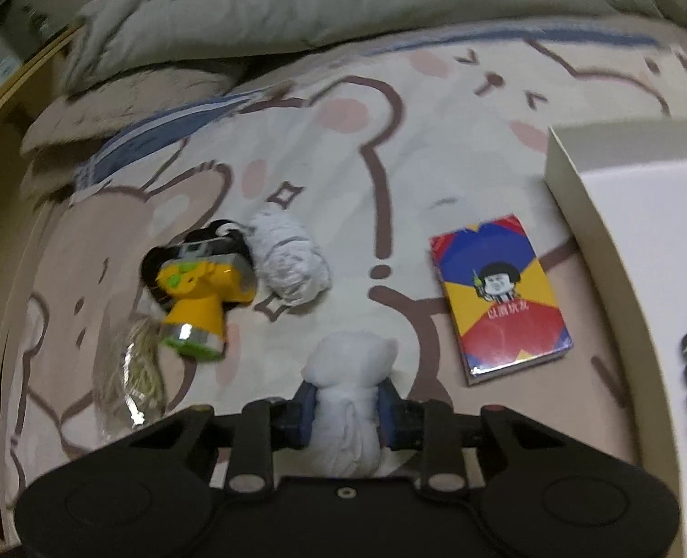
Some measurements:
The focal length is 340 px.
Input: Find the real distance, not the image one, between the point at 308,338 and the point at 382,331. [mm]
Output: 49 millimetres.
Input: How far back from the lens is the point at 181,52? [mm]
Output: 399 millimetres.
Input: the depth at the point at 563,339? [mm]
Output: 149 millimetres.
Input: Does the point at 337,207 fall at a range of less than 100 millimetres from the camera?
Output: No.
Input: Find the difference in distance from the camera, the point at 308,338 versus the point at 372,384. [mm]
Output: 90 millimetres.
